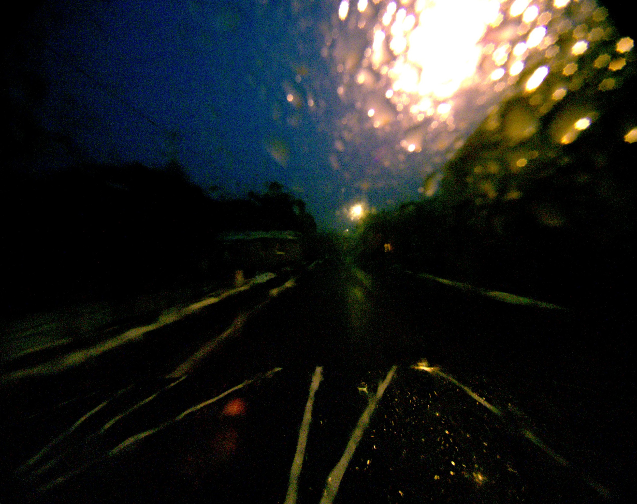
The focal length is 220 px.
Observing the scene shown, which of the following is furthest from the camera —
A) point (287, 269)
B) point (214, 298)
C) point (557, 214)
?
point (287, 269)

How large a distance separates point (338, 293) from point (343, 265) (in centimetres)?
1500

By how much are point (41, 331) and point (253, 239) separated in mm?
16453

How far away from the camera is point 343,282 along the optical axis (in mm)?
11428

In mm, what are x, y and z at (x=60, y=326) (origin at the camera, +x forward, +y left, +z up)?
(4359, 5043, -1400)

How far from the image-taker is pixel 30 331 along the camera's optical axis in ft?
13.5

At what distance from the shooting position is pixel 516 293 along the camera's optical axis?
737 centimetres

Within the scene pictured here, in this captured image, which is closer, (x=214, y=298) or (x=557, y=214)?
(x=214, y=298)

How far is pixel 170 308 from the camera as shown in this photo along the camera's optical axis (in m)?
5.64

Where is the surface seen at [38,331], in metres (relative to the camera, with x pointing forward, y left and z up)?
(4.04, 5.08, -1.38)

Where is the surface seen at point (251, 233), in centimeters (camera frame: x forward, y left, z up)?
(2099, 640, 198)

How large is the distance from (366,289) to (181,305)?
640cm

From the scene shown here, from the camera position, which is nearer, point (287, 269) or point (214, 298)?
point (214, 298)

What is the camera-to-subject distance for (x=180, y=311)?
546 centimetres

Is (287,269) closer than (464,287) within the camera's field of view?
No

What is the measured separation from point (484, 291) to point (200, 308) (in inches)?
368

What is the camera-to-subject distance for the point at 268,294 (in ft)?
27.6

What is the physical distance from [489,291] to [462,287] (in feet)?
3.79

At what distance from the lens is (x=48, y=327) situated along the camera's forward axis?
14.0ft

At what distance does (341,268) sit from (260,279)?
7924 millimetres

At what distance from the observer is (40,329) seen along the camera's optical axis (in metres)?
4.21

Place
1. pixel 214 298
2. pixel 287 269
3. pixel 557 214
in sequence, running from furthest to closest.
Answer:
pixel 287 269
pixel 557 214
pixel 214 298

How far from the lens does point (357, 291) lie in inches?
347
